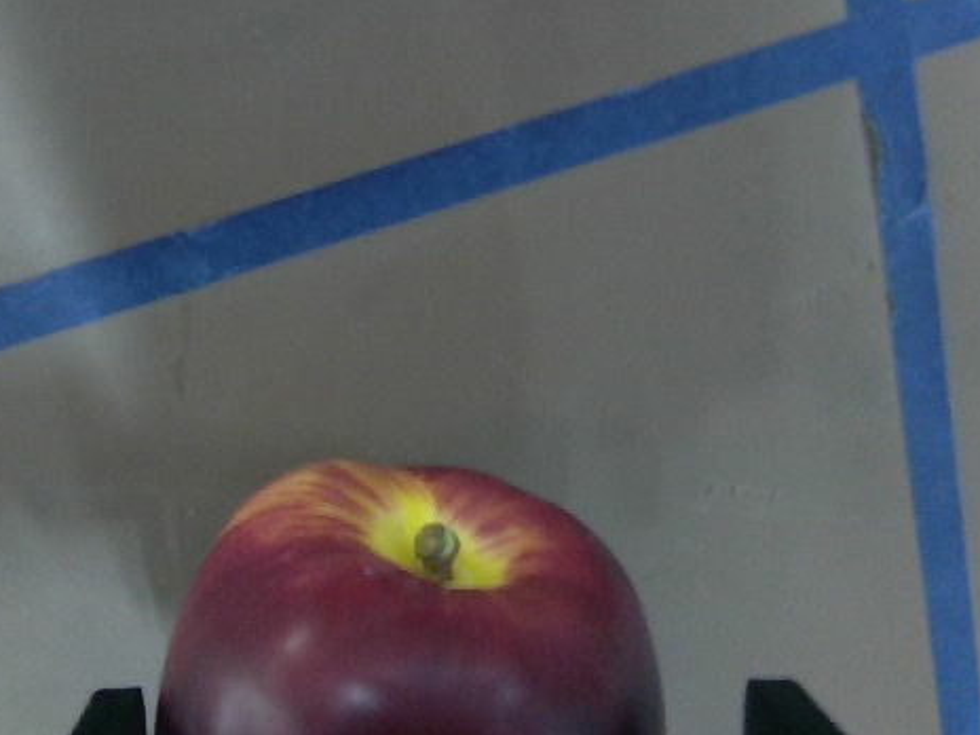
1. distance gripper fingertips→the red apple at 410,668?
42 mm.
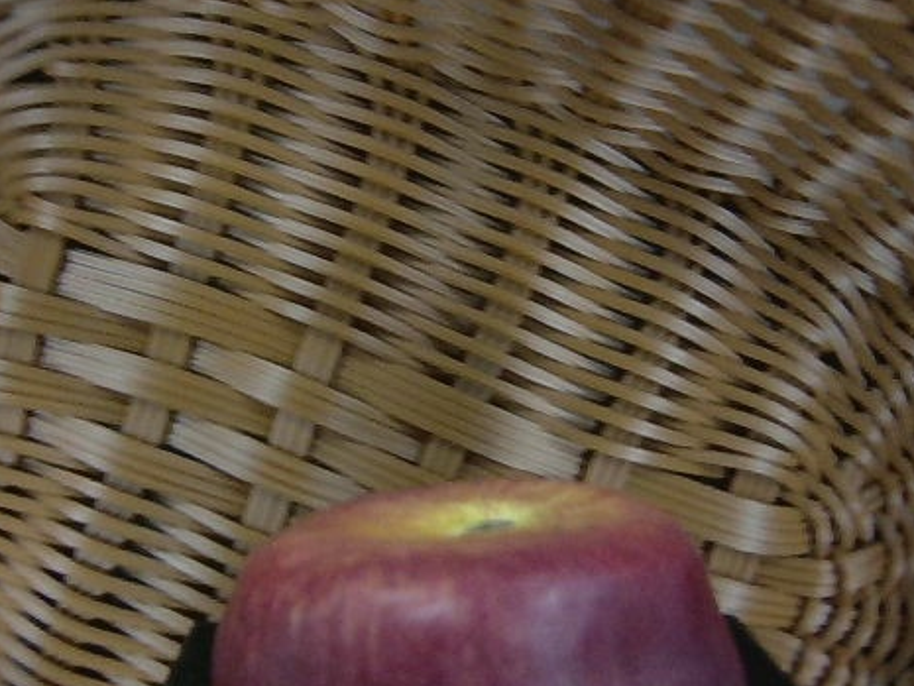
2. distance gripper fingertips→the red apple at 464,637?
52 mm.
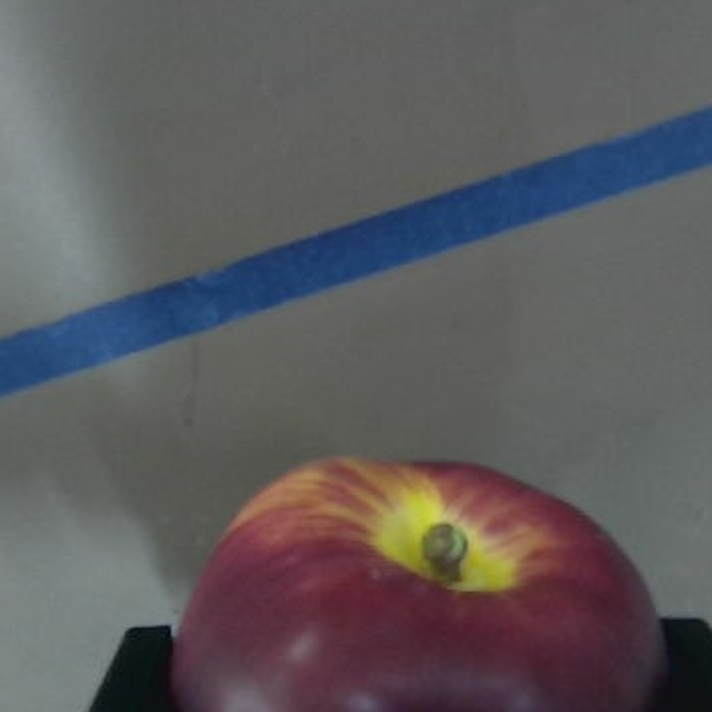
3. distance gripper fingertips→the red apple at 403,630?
48 mm.
